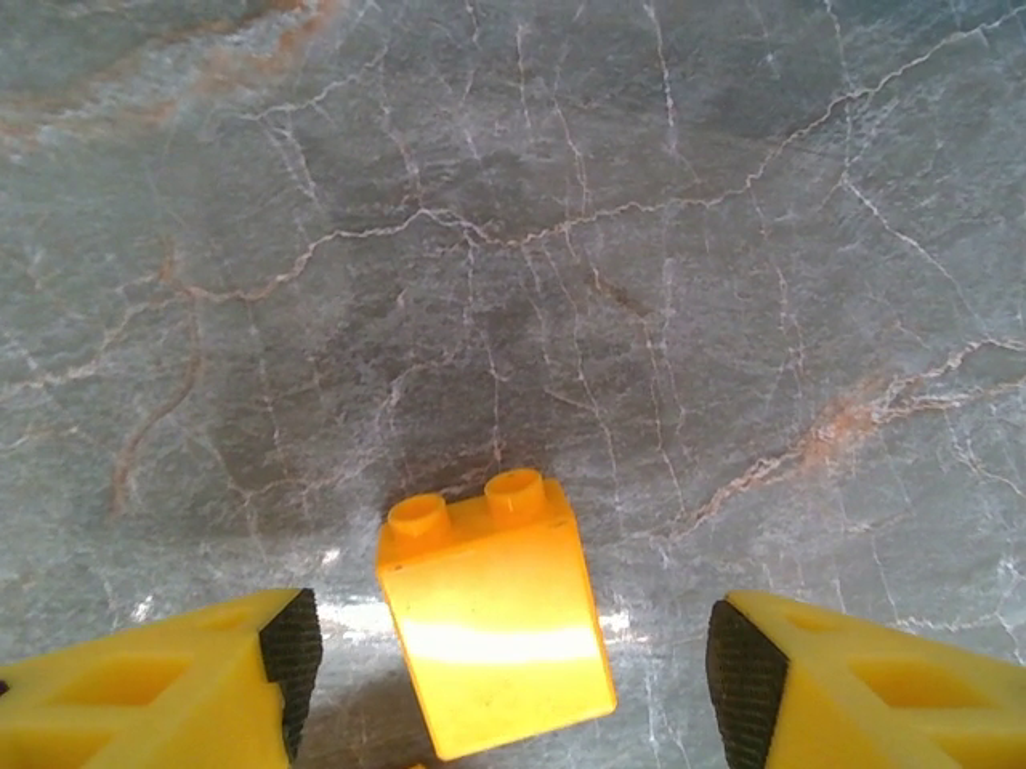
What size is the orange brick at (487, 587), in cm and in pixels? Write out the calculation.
Real size ≈ 4.0 cm
Endpoints: (462, 501), (532, 736)
Size in the image = √((532 − 462)² + (736 − 501)²) = 245 px
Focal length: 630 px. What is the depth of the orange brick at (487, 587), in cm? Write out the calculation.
Distance = focal length × real size ÷ size in the image = 630 × 4.0 ÷ 245 = 10.3 cm
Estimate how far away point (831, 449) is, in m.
0.116
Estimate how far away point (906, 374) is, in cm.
11.4
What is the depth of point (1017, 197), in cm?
10.8
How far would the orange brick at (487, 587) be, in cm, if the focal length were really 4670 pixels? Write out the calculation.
Distance = focal length × real size ÷ size in the image = 4670 × 4.0 ÷ 245 = 76.2 cm
